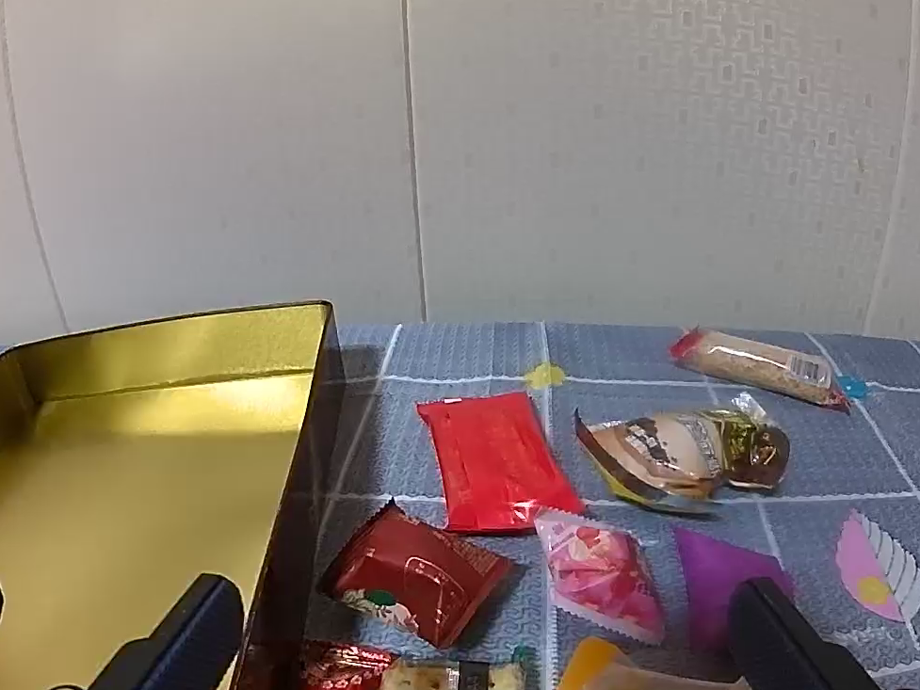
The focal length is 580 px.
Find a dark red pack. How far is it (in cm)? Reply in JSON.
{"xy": [423, 581], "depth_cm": 19.8}
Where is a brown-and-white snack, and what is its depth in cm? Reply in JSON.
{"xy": [686, 454], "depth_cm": 24.0}
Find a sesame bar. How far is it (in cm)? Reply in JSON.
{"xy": [757, 360], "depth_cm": 32.7}
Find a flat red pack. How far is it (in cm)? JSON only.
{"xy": [493, 463], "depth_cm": 26.5}
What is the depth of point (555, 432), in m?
0.306
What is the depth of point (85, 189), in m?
0.403
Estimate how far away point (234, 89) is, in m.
0.361
